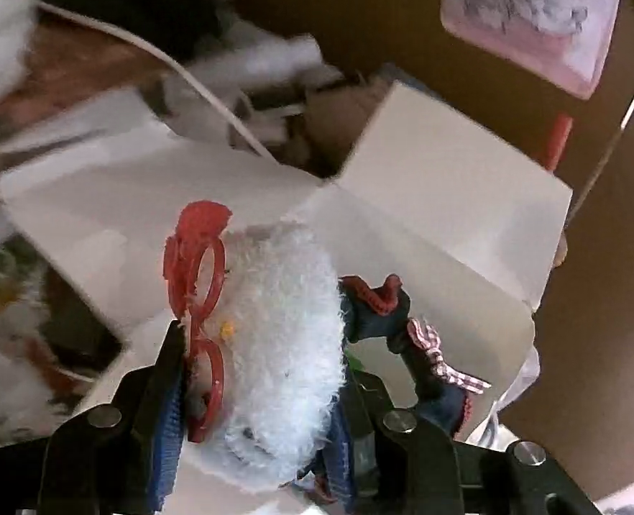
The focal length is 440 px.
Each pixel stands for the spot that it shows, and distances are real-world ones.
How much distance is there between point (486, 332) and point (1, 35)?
359 mm

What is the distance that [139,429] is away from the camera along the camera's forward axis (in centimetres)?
7.4

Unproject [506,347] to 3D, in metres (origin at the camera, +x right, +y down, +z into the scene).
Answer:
(0.108, 0.051, 0.232)

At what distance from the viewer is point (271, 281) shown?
0.102 metres

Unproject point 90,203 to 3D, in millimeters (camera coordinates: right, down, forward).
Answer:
(-124, -29, 220)

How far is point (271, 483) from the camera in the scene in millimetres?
94

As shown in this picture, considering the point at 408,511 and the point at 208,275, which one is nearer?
the point at 408,511

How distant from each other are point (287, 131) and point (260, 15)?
305 millimetres

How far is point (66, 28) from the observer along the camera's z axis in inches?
12.38

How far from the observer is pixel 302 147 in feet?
1.374

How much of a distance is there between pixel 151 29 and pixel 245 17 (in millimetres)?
324

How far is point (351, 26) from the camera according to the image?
51.9cm

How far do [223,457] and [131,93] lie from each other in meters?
0.287

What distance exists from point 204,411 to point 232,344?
0.016 metres

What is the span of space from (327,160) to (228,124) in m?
0.106

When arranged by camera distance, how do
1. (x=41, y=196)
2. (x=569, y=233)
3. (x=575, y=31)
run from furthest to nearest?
(x=569, y=233) → (x=575, y=31) → (x=41, y=196)

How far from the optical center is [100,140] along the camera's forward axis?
28.0cm

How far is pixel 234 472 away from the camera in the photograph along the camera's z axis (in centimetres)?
9.1

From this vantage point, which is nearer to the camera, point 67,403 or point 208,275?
point 208,275

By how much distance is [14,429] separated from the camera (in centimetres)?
24.0

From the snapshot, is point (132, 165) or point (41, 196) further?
point (132, 165)

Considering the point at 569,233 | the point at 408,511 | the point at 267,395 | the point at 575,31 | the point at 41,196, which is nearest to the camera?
the point at 408,511

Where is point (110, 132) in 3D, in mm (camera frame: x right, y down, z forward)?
(-149, -90, 287)
